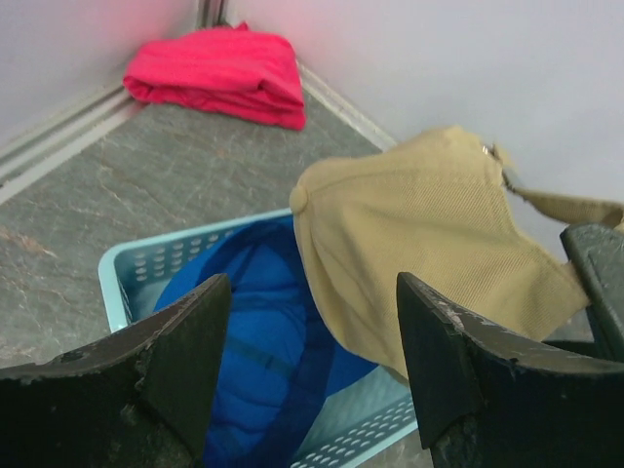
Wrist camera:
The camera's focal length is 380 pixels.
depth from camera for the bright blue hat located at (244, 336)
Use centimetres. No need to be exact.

Roughly 36 centimetres

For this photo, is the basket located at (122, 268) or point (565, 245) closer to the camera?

Point (565, 245)

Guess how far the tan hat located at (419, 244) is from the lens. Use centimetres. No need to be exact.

Roughly 20 centimetres

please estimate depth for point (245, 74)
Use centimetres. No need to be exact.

Roughly 44 centimetres

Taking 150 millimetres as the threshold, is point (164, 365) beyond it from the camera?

No

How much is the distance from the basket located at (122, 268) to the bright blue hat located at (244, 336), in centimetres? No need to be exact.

Roughly 13 centimetres

